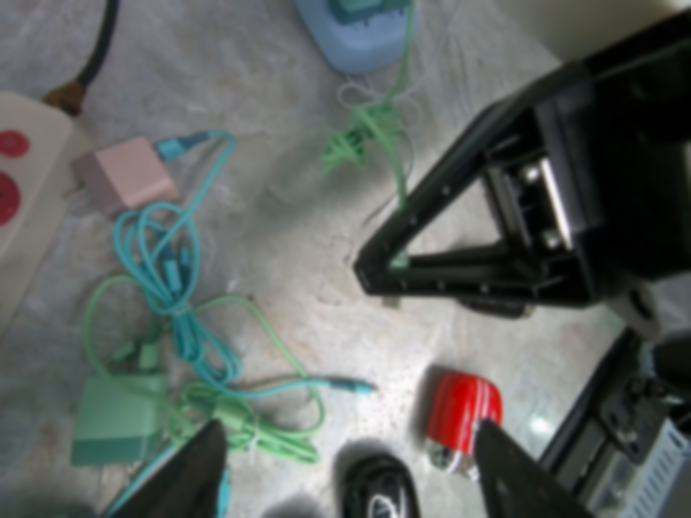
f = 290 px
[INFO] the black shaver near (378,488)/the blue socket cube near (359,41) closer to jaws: The black shaver
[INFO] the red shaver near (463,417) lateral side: Right
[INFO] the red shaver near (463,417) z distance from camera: 224 millimetres
